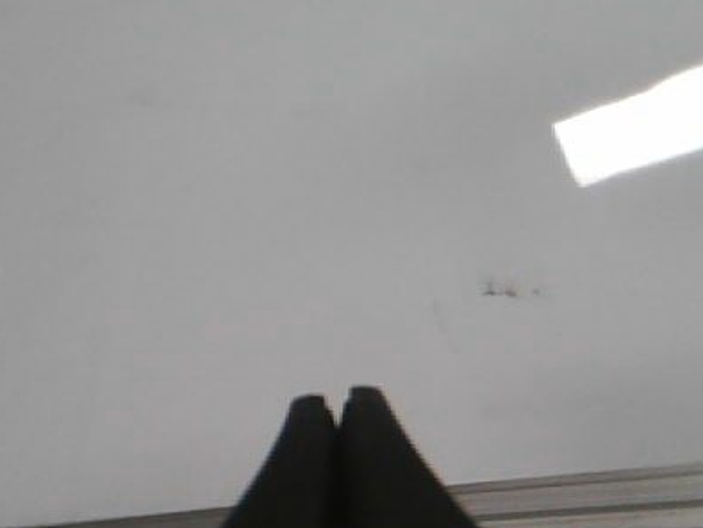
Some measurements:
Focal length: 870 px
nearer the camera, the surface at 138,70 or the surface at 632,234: The surface at 632,234
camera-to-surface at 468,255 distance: 11.5 inches
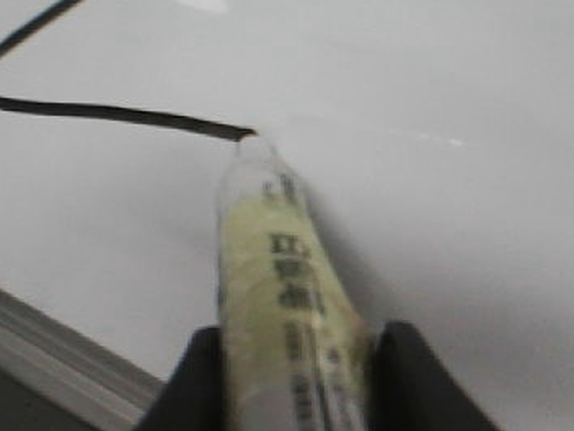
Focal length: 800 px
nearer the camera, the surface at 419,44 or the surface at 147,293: The surface at 419,44
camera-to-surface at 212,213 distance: 6.7 inches
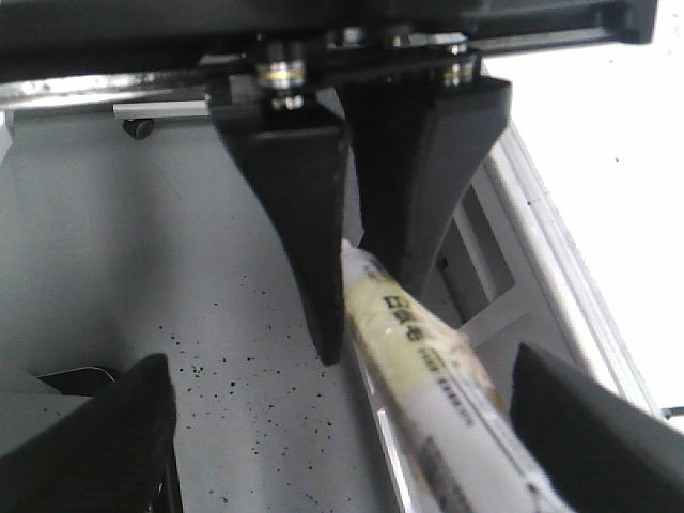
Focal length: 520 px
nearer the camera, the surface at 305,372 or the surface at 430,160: The surface at 430,160
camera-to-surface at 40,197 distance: 45.3 inches
